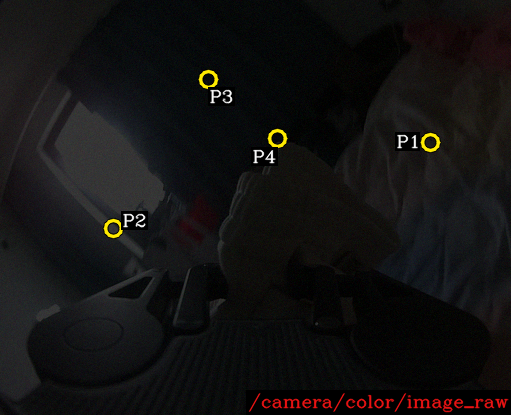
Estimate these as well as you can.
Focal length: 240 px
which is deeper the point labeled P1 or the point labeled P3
The point labeled P3
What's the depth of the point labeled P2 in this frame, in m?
1.74 metres
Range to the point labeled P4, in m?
1.61 metres
